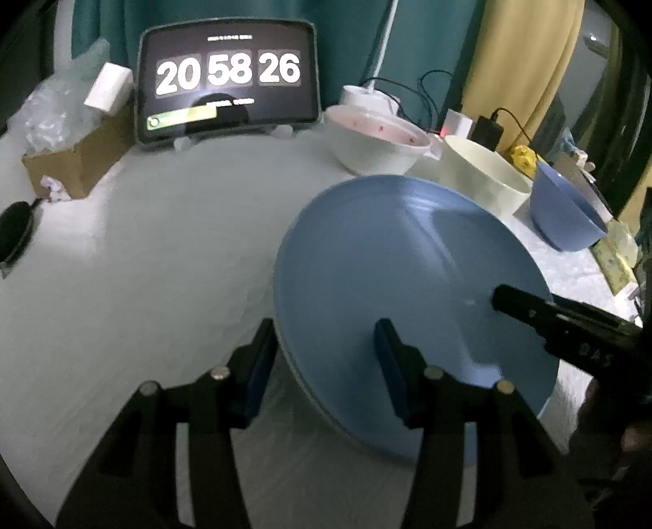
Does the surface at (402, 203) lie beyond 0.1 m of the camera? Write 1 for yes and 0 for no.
1

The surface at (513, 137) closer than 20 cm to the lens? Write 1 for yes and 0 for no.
0

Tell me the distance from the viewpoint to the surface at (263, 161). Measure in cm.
about 24.8 cm

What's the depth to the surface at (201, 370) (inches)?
about 4.4 in

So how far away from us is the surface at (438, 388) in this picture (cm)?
about 6.8 cm

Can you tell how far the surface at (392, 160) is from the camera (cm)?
about 22.4 cm

